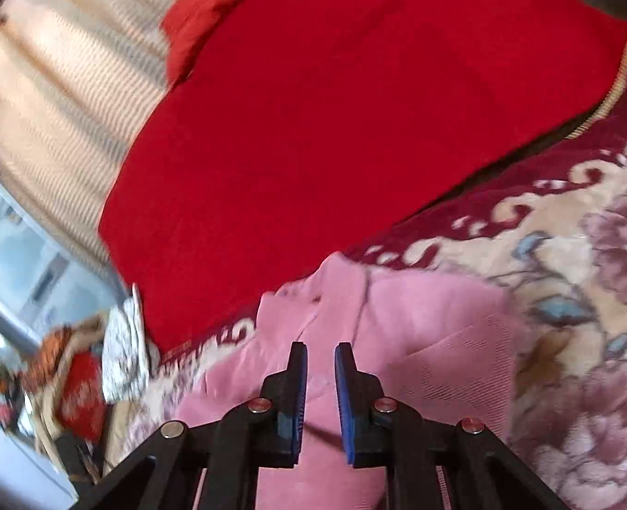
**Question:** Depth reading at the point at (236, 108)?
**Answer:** 0.45 meters

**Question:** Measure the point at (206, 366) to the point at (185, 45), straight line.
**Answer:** 0.65 meters

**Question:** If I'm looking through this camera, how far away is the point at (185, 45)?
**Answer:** 0.45 meters

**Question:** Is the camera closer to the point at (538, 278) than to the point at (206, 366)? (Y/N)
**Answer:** Y

